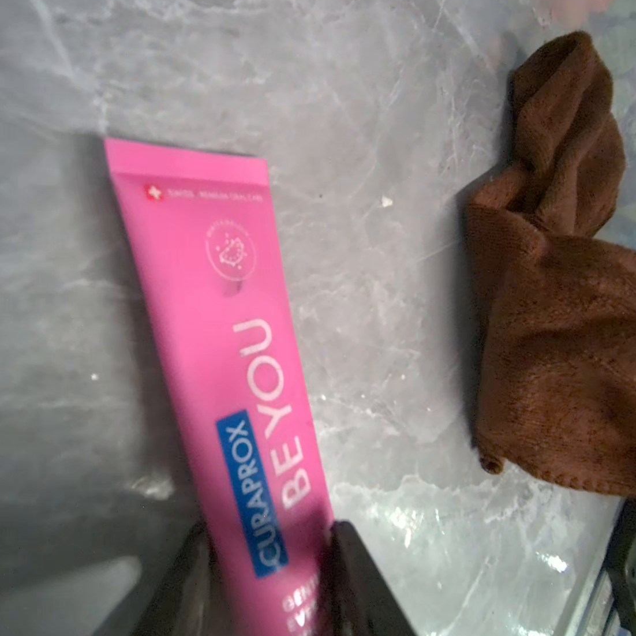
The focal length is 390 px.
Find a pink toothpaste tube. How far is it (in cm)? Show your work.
Pixel: (193, 200)
Edges: (175, 413), (303, 378)
Size in the image = sqrt((303 - 175)^2 + (413 - 378)^2) = 133 px
Physical size: about 3.0 cm
Depth = focal length * physical size / size in the image = 390 * 3.0 / 133 = 8.8 cm
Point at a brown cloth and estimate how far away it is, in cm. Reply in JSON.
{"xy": [632, 381], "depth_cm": 13.1}
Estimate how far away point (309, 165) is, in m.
0.122
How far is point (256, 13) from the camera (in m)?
0.113
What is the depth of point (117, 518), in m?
0.086
